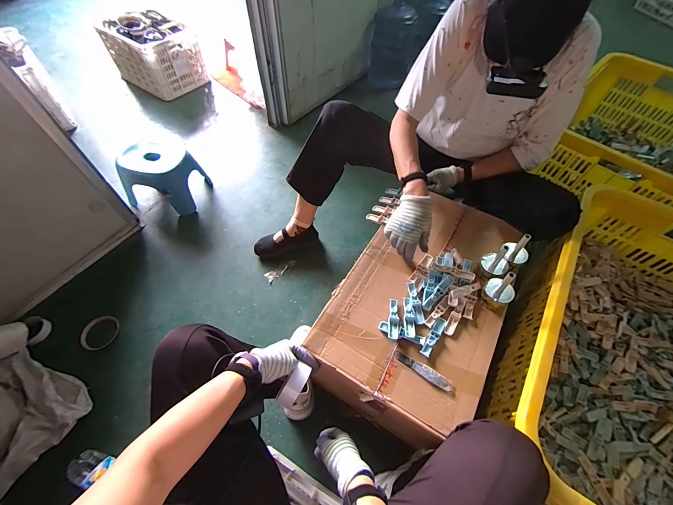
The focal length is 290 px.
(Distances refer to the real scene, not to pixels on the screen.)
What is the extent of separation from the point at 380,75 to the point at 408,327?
65.01 inches

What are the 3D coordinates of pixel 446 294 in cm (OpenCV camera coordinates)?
(25.1, 9.4, 66.1)

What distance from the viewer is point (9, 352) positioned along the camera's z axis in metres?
0.830

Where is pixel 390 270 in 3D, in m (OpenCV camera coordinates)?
(0.133, 0.045, 0.714)

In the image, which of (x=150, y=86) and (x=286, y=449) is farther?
(x=150, y=86)

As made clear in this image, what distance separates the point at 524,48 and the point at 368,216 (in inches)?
18.26

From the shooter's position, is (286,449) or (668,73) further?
(668,73)

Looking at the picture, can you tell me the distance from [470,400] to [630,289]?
70.8 cm

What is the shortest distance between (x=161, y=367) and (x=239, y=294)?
1.738 feet

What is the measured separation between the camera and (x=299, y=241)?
3.545 ft

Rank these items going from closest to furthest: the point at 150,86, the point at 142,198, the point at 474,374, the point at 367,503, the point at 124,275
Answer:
1. the point at 367,503
2. the point at 474,374
3. the point at 124,275
4. the point at 142,198
5. the point at 150,86

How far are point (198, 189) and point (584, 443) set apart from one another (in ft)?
4.835

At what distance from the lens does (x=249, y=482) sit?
1.568 ft

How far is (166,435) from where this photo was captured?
37.4 centimetres

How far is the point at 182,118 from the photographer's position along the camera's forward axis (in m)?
1.377

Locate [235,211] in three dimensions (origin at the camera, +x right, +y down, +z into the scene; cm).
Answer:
(-40.9, -16.7, 118.3)

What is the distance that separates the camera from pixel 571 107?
2.376 feet

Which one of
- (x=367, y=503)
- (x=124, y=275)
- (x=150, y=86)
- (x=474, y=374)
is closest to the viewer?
(x=367, y=503)

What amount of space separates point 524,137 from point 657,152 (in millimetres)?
840

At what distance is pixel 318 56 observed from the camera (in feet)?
4.482

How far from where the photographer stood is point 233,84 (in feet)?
5.121

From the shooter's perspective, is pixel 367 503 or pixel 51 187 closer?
pixel 367 503

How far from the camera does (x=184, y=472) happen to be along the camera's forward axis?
392 millimetres
